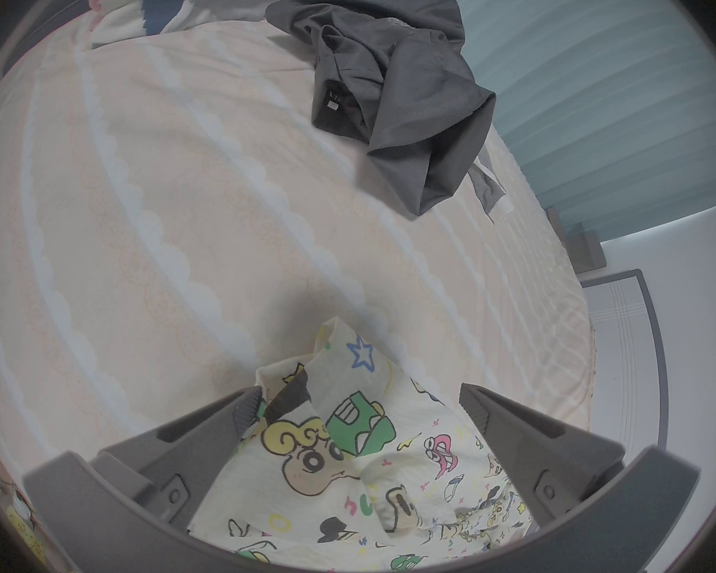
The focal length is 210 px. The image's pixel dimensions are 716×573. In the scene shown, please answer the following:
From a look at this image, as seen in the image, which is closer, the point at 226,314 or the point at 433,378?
the point at 226,314

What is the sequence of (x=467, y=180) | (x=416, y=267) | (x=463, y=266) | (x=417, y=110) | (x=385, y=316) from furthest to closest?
(x=467, y=180) > (x=463, y=266) > (x=416, y=267) > (x=385, y=316) > (x=417, y=110)

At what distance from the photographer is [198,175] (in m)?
0.109

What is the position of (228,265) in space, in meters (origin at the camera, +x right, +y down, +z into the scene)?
(-0.076, -0.012, 0.113)

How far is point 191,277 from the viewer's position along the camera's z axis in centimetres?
10.0

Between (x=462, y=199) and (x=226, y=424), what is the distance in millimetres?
348

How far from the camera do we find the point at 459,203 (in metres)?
0.270

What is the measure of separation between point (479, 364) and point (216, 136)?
34.0cm

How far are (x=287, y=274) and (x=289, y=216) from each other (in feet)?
0.135

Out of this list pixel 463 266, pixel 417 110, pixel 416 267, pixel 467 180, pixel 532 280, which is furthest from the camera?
pixel 532 280

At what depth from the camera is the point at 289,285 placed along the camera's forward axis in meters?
0.130

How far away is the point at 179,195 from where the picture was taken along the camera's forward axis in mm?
101

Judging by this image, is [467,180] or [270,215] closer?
[270,215]

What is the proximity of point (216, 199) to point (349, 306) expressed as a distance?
0.115 meters

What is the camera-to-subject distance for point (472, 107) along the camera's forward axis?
94mm

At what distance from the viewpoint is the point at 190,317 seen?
9.7cm

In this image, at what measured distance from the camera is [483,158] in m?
0.314

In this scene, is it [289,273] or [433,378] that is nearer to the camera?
[289,273]

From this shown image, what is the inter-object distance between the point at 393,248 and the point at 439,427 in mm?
164

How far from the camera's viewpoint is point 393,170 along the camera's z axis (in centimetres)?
14.6

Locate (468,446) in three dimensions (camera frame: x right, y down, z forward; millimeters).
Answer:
(118, 172, 175)

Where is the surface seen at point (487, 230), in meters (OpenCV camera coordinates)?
(0.209, -0.091, 0.303)

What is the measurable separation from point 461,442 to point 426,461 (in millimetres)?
63
